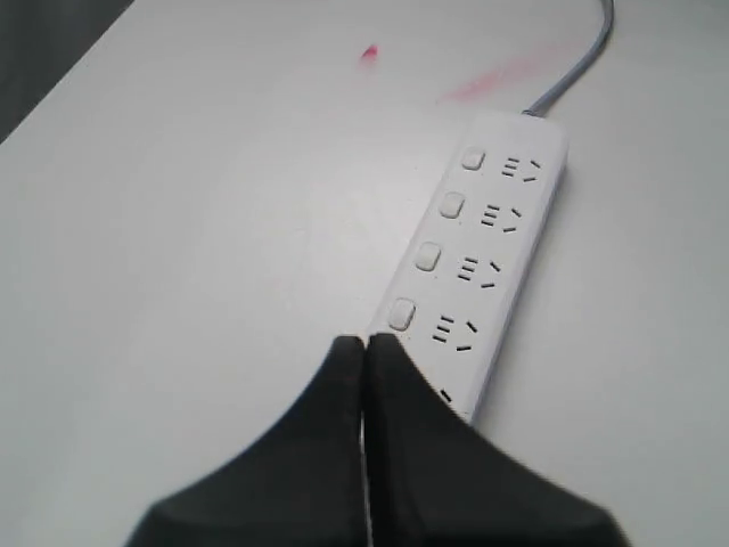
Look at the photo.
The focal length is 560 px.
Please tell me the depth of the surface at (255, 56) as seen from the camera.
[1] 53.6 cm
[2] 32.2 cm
[1] 53.6 cm
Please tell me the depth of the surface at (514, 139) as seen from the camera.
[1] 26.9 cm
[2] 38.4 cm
[2] 38.4 cm
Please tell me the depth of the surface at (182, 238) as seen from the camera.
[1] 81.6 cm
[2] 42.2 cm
[2] 42.2 cm
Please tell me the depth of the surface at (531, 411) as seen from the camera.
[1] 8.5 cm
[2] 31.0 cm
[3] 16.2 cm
[2] 31.0 cm
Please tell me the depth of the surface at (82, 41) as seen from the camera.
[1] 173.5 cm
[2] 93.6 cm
[2] 93.6 cm
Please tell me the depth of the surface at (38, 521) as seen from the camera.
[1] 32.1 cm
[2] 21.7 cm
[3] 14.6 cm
[1] 32.1 cm
